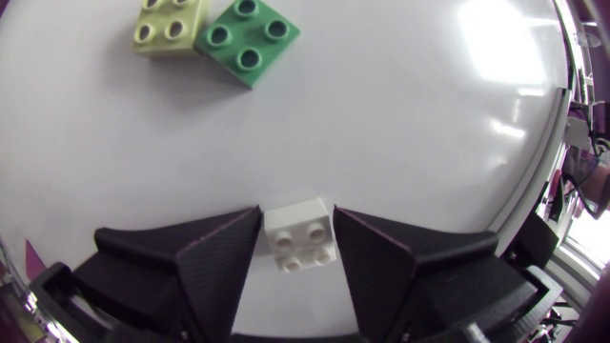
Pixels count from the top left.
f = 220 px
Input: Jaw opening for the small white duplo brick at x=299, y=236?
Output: 1.3 inches
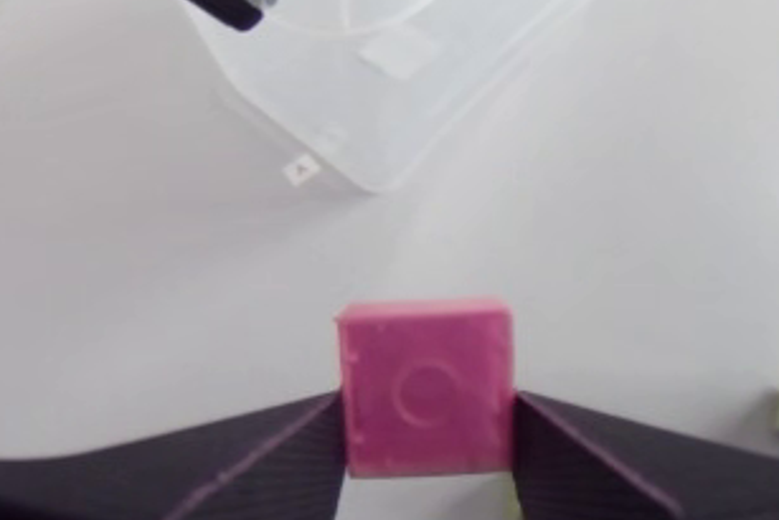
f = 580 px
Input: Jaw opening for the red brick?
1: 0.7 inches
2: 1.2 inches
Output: 2
